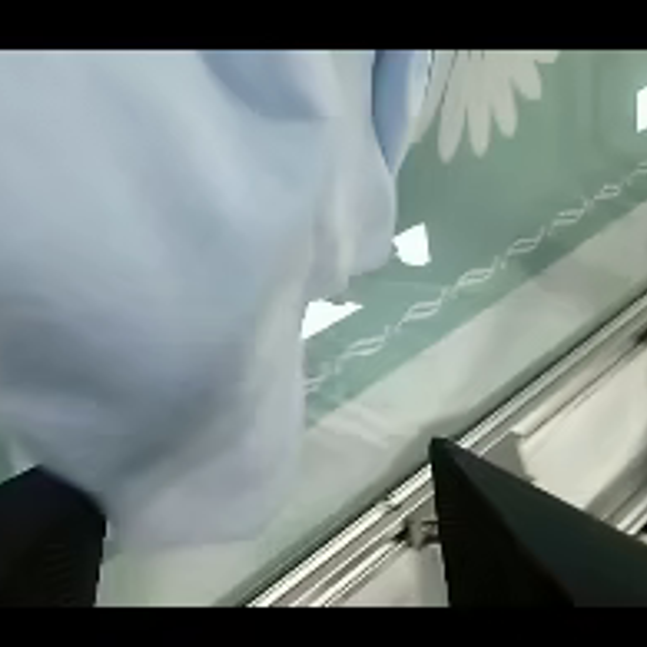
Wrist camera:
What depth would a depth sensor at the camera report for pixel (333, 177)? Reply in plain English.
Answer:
Measured from the camera, pixel (333, 177) is 283 mm away.
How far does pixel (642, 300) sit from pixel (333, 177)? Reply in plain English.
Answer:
The vector from pixel (333, 177) to pixel (642, 300) has a length of 255 mm.
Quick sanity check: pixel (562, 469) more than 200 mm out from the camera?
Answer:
Yep.
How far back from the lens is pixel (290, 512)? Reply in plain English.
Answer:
Pixel (290, 512) sits 320 mm from the camera.
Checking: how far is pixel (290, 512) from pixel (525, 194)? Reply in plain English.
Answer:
Pixel (290, 512) and pixel (525, 194) sit about 179 mm from each other.
